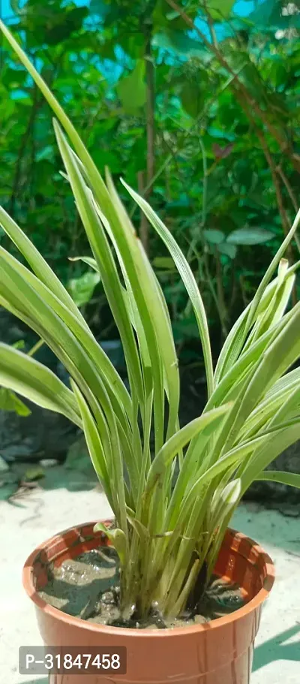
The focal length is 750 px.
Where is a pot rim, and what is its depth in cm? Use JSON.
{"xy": [146, 631], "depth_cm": 33.6}
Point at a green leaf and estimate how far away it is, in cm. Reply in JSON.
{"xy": [185, 279], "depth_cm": 42.8}
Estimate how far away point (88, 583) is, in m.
0.410
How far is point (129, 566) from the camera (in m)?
0.376
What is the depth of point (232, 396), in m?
0.358
